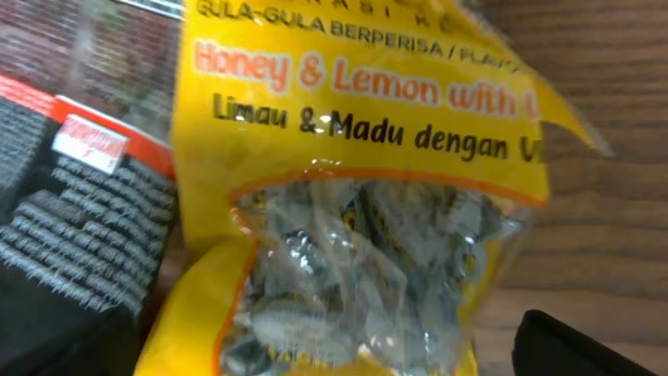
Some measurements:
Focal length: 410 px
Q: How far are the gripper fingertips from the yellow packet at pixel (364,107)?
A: 2.1 in.
